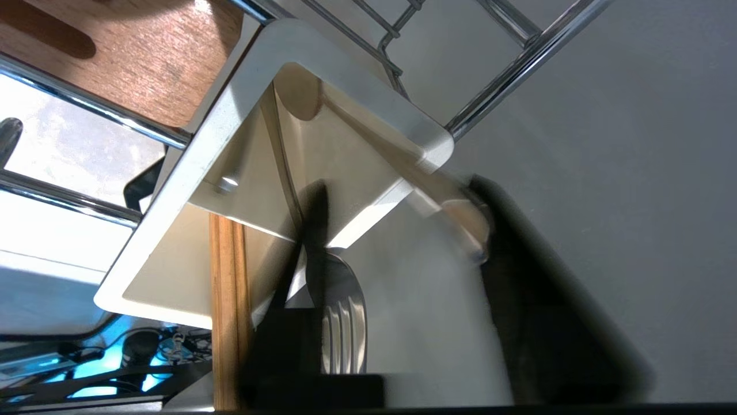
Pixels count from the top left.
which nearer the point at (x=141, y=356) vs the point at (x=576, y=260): The point at (x=576, y=260).
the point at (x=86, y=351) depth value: 120.1 cm.
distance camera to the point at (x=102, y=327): 115.0 cm.
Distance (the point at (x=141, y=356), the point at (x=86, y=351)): 16.8 cm.
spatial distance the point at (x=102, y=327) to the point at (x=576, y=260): 131.2 cm.
